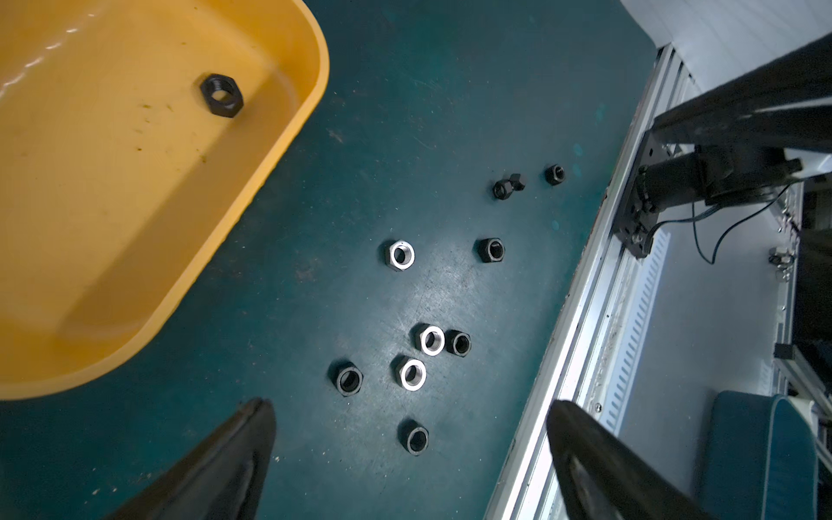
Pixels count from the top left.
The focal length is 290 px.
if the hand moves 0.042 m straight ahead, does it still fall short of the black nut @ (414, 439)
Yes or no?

Yes

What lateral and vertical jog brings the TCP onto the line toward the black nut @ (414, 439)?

0.003 m right and 0.160 m down should do it.

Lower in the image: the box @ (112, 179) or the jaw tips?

The jaw tips are lower in the image.

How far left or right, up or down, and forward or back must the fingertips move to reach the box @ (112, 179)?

The box @ (112, 179) is 0.192 m left, 0.042 m up and 0.124 m forward.

